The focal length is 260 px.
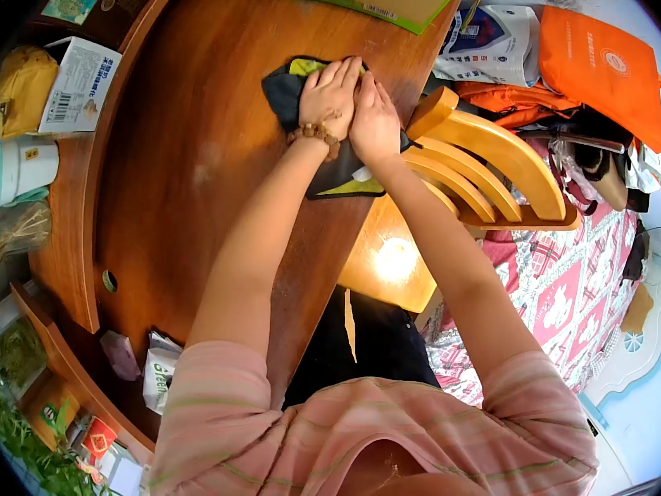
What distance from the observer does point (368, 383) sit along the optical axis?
26.6cm

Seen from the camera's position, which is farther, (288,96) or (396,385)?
(288,96)

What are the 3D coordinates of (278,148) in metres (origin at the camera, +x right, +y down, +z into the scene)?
(-0.086, -0.163, 0.389)

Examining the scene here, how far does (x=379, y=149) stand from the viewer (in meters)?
0.349

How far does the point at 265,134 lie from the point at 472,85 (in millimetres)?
613

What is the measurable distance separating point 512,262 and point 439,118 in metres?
0.727

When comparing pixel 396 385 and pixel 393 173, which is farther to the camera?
pixel 393 173

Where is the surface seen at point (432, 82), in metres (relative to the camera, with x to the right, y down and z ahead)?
(0.319, -0.535, 0.641)

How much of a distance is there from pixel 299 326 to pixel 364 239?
382 millimetres

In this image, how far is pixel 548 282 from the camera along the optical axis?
758 millimetres

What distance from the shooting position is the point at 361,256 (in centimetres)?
79.5

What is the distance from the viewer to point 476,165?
478mm

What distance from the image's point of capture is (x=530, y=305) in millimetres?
789

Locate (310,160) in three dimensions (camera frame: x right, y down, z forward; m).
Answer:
(-0.028, -0.117, 0.328)

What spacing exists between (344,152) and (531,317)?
1.034 meters

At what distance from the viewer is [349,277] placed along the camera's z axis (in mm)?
802

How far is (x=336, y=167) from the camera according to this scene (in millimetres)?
395

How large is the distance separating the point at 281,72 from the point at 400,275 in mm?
686

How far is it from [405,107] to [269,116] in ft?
0.751

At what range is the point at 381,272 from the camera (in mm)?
811
